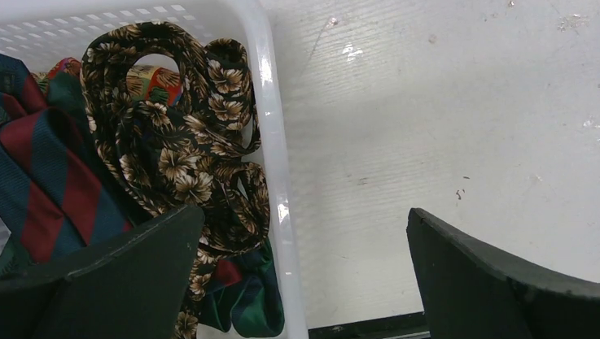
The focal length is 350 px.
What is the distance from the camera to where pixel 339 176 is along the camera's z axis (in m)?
0.31

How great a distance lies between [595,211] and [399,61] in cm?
21.0

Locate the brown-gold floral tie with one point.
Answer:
(175, 154)

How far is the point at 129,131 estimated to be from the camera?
0.23m

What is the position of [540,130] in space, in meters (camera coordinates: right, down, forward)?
(0.195, -0.032, 0.275)

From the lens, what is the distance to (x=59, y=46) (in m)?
0.25

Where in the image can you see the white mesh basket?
(273, 96)

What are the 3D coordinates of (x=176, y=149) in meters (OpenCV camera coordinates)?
(-0.088, -0.014, 0.255)

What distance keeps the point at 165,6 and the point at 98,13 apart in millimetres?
41

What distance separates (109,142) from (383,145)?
20.5cm

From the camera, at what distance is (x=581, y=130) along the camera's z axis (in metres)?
0.27

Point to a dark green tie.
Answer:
(251, 303)

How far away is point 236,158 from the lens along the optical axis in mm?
272

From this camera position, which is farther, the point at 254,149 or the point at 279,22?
the point at 279,22

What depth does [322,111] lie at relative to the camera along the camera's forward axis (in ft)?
0.97

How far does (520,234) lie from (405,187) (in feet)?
0.36

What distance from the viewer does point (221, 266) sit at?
306 mm

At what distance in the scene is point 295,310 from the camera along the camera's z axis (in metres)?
0.23

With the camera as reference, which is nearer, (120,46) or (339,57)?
(120,46)

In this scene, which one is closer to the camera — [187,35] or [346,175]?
[187,35]
